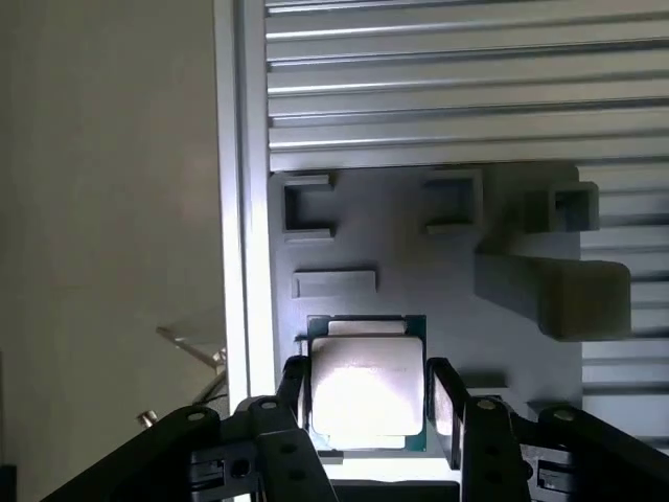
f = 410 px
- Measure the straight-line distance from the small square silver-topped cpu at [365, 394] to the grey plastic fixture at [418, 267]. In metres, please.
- approximately 0.152 metres
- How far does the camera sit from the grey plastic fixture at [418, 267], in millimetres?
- approximately 287 millimetres
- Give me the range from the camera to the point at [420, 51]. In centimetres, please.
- approximately 28.9 centimetres
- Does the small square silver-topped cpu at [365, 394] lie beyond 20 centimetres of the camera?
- no
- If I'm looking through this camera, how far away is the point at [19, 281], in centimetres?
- approximately 116.9 centimetres
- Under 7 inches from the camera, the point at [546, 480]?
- yes
